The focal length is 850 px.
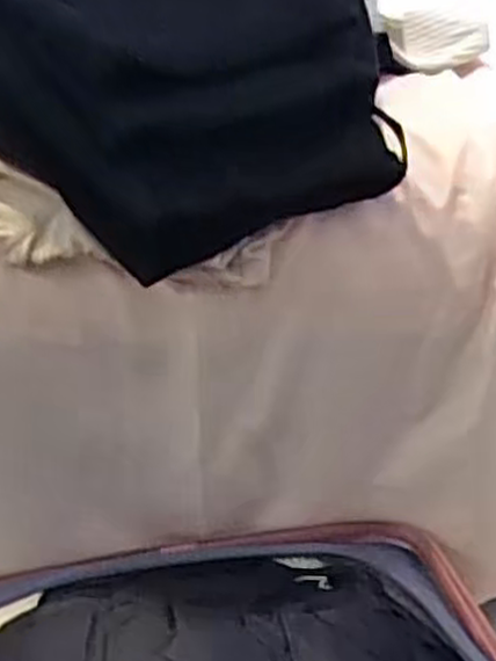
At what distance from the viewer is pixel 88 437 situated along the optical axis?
2.021ft

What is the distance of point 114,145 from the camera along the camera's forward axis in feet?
1.691

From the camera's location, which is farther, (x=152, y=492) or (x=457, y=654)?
(x=152, y=492)

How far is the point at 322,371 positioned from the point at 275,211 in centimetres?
13.1

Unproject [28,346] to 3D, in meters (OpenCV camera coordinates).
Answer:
(-0.137, 0.013, 0.564)

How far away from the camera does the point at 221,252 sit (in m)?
0.555

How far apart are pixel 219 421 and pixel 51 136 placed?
0.222 meters

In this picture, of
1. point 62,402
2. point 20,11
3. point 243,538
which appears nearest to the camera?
point 20,11

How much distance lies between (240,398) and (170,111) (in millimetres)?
200

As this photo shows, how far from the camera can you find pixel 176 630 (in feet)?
1.817

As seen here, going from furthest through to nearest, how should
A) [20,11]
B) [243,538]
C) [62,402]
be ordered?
[243,538], [62,402], [20,11]

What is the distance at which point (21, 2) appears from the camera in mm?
537

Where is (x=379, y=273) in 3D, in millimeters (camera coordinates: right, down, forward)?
(90, -37, 592)

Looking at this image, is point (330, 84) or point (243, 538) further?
point (243, 538)

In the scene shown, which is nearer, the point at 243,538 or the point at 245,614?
the point at 245,614

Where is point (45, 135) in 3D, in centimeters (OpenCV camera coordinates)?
(-11.2, -10.6, 53.1)

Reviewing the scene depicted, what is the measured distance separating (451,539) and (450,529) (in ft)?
0.036

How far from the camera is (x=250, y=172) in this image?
0.544 m

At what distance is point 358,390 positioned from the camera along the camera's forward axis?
0.640 metres

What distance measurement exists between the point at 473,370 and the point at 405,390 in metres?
0.054

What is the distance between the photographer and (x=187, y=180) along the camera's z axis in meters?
0.527

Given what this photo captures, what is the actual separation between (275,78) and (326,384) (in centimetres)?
20.8

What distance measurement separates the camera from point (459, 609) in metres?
0.619
